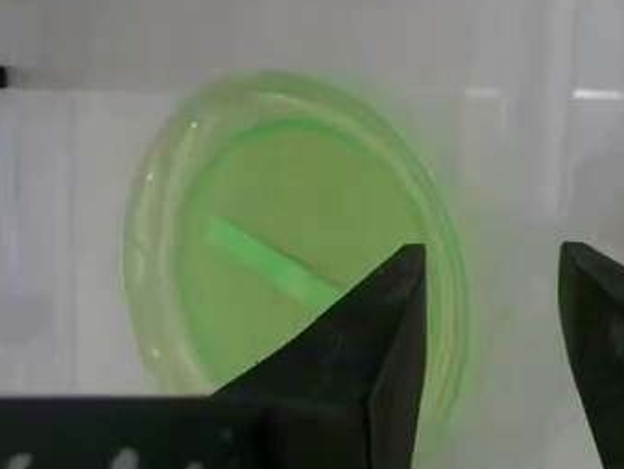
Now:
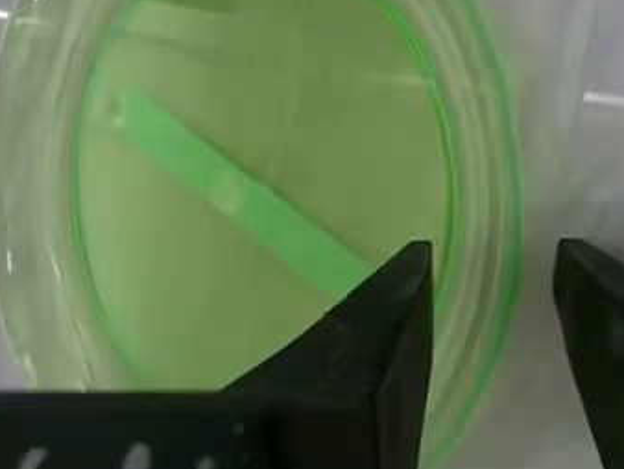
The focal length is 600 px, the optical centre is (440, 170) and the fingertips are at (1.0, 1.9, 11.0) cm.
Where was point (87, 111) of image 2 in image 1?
[186, 228]
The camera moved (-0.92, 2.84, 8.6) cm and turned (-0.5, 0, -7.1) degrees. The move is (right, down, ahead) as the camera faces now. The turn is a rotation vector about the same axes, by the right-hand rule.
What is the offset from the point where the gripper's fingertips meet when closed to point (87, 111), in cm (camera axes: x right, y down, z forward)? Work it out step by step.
Match in image 1: (186, 228)
Lens distortion: small
With the camera's turn undone = (186, 228) rotated by (0.5, 0, 7.1) degrees = (181, 191)
Shift in x = 181 - 87 = 94 px
Pixels from centre = 181 - 440 = -259 px
Depth = (focal length * move right - pixels from centre * move ahead) / shift = (600 * (-0.92) - (-259) * 8.6) / 94 = (-552 - (-2227.4)) / 94 = 1675.4 / 94 = 17.8 cm
Right of the camera = (x - centre x) * depth / focal length = (87 - 440) * 17.8 / 600 = -10.5 cm
Down from the camera = (y - centre y) * depth / focal length = (111 - 170) * 17.8 / 600 = -1.8 cm
From the fingertips = (right, down, depth) - fingertips = (-10.5, -1.8, 17.8) - (1.0, 1.9, 11.0) = (-11.5, -3.7, 6.8) cm
Would closing now pinch that exact spot? no
